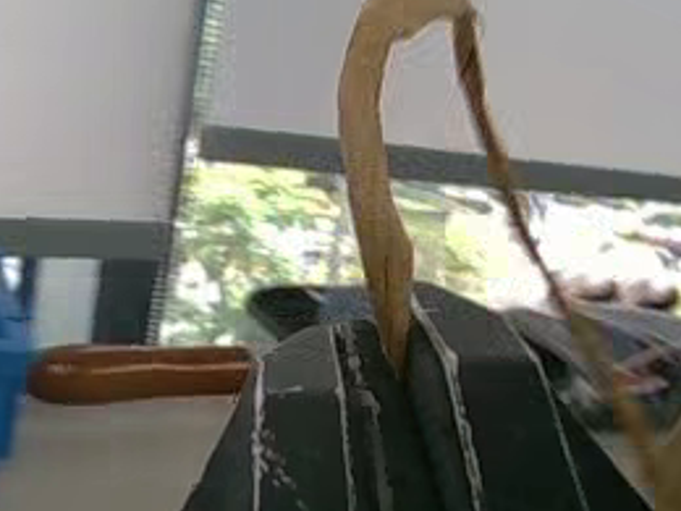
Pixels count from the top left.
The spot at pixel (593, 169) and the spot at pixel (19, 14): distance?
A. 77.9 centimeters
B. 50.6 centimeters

B

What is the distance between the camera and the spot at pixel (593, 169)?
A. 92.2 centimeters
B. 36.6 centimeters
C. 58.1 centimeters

A

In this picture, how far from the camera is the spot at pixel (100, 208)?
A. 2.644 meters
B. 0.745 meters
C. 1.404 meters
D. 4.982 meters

B

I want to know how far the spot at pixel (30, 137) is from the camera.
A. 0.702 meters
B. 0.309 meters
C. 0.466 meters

A

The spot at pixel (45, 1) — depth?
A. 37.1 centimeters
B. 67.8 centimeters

B

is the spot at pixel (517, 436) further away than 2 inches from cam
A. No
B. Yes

B

